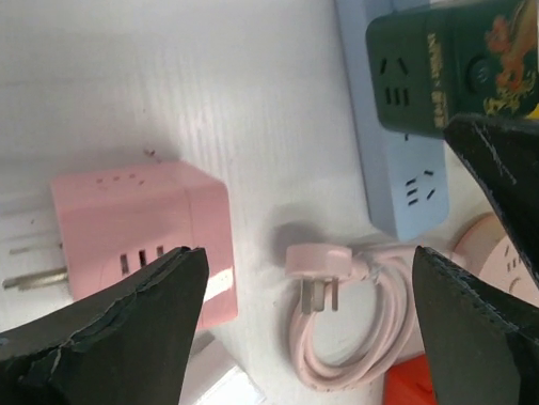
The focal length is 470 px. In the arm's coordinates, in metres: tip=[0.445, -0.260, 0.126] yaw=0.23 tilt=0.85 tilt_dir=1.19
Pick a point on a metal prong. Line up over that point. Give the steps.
Metal prong: pixel (50, 277)
Spot straight below the gripper: (196, 192)
Offset right in the image ≈ -0.068 m
Offset up in the image ≈ -0.026 m
Image right, in the arm's axes = (cos(yaw), sin(yaw)) = (cos(0.23), sin(0.23)) = (0.974, 0.228)
Image up, in the arm's axes = (-sin(yaw), cos(yaw)) = (-0.228, 0.974)
Move = offset right × image right + offset up × image up = -0.068 × (0.974, 0.228) + (-0.026) × (-0.228, 0.974) = (-0.060, -0.041) m
New position = tip + move = (0.445, -0.260) + (-0.060, -0.041) = (0.385, -0.301) m
Length of the move = √((-0.060)² + (-0.041)²) = 0.073 m
Lined up before moving (within 0.02 m)? 0.073 ≥ 0.02, so no
